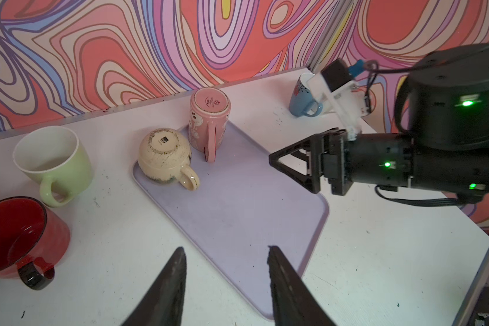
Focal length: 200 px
In the camera view, is neither 'the gripper is right of the red mug located at (14, 241)' nor 'the red mug located at (14, 241) is left of the gripper' false? -> yes
I want to add a text label beside the green mug located at (51, 158) on its side away from the gripper. Should it go to the right or left of the green mug located at (51, 158)? -> left
To reach the cream mug located at (164, 154) starting at the red mug located at (14, 241), which would be the wrong way to move in the image, right or left? -> left
Tapping the green mug located at (51, 158) on its left side as the camera sees it: will that move the green mug located at (51, 158) away from the cream mug located at (164, 154)? -> no
If you slide a sheet of paper down over the printed photo from its top edge, which of the red mug located at (14, 241) or the pink ghost-patterned mug located at (211, 105) gets hidden first? -> the pink ghost-patterned mug
